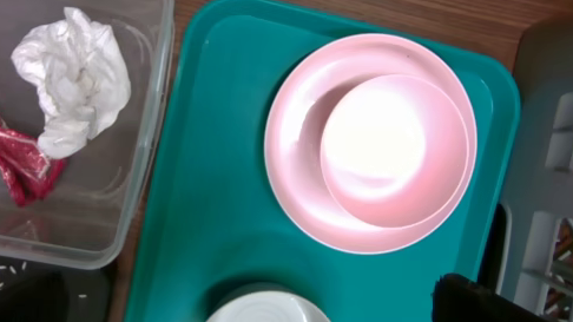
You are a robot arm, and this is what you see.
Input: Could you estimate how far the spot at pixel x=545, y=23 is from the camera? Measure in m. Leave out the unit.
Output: 0.362
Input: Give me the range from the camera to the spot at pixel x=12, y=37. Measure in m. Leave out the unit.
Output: 0.288
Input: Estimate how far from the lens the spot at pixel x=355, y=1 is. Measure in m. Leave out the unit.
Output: 0.340
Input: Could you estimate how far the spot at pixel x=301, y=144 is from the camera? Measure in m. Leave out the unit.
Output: 0.330
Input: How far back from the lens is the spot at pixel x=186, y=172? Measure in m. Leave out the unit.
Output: 0.325
